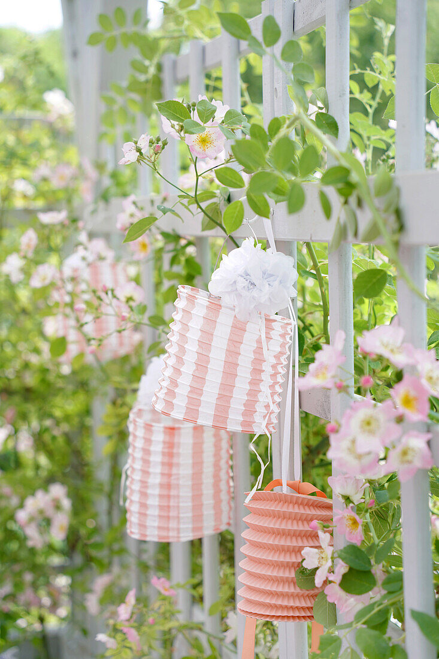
From the lens, the paper lantern at pixel (222, 365) is about 115.0 centimetres away.
Measured point to point, the white hanging ribbon at pixel (290, 391) and the white tissue paper pompom at pixel (254, 280) are 16.8 centimetres apart.
Between the orange pleated paper lantern at pixel (280, 551) and the orange ribbon handle at pixel (297, 487), the distance is 9.6 centimetres.
